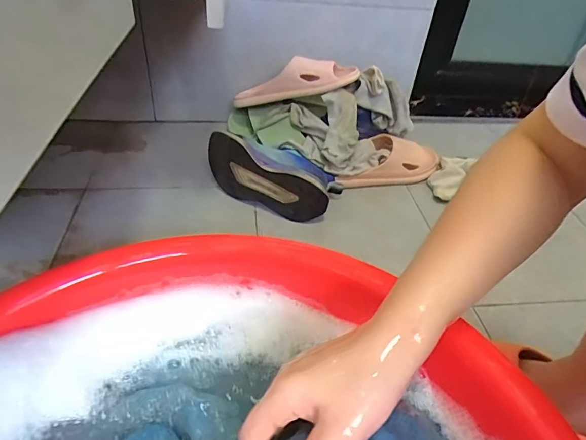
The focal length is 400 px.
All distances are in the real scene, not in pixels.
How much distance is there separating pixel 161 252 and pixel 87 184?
440mm

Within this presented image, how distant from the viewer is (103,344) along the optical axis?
1.127 feet

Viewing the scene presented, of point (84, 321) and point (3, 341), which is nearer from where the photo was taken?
point (3, 341)

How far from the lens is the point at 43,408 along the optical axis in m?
0.302

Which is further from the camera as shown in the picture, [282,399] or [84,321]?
[84,321]

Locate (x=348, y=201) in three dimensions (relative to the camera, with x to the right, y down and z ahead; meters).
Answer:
(0.102, -0.034, 0.748)

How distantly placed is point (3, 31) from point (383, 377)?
0.738m

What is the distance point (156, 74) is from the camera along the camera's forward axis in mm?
777

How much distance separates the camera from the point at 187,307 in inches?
15.19

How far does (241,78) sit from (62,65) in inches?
14.19

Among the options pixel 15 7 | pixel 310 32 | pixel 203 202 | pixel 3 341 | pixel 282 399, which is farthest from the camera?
pixel 310 32

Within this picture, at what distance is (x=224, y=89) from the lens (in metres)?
0.925

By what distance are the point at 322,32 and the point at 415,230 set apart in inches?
20.14

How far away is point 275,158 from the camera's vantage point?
67.9cm

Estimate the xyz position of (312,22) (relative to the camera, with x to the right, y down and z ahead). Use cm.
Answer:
(4.3, -44.0, 89.5)

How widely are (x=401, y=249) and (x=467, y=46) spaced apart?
2.246 ft

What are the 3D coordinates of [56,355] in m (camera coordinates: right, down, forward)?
(-0.188, 0.108, 0.320)

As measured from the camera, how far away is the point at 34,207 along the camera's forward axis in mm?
674

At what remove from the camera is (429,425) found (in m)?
0.314

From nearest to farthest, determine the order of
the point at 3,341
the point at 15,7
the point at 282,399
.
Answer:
the point at 282,399 < the point at 3,341 < the point at 15,7

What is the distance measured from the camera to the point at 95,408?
1.036ft

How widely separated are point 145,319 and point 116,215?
0.361 m

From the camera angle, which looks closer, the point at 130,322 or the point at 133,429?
the point at 133,429
